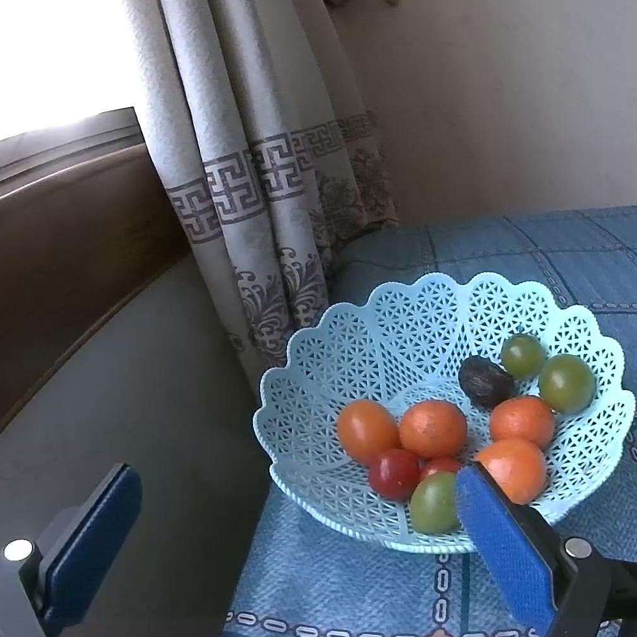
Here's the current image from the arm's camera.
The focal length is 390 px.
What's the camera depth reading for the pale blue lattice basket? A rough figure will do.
29 cm
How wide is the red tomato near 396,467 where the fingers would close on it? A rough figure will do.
3 cm
